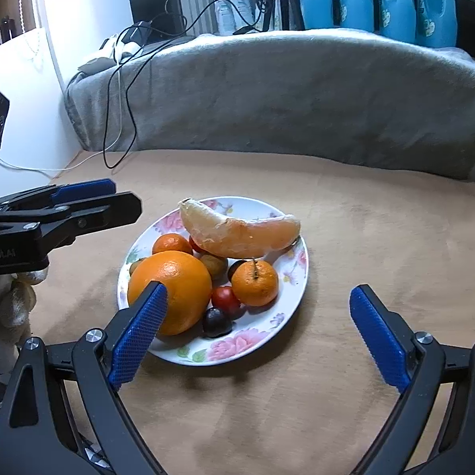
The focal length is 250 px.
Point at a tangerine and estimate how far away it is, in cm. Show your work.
Position in the image: (255, 283)
Edge pixels: (230, 283), (278, 283)
Apparent span = 278 - 230 = 48 px
True span ≈ 3.7 cm
Depth = focal length · true span / apparent span = 250 · 3.7 / 48 = 19.3 cm
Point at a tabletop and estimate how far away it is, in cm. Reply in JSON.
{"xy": [394, 226], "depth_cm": 24.6}
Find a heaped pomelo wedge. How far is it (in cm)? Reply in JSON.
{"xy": [243, 231], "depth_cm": 20.7}
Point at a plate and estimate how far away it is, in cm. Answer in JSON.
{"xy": [290, 285], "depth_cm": 18.8}
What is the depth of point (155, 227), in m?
0.255
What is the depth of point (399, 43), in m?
0.211
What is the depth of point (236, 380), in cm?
15.5
